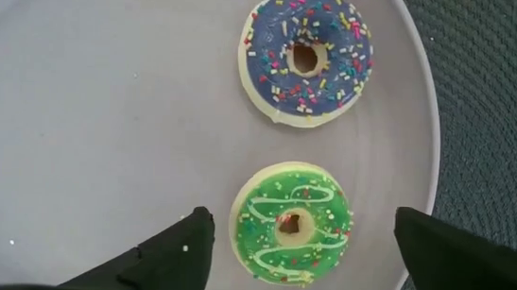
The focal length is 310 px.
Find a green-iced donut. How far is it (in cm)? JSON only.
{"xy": [291, 224], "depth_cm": 11.2}
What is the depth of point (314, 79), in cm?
10.5
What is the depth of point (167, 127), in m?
0.111
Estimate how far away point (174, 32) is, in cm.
10.7
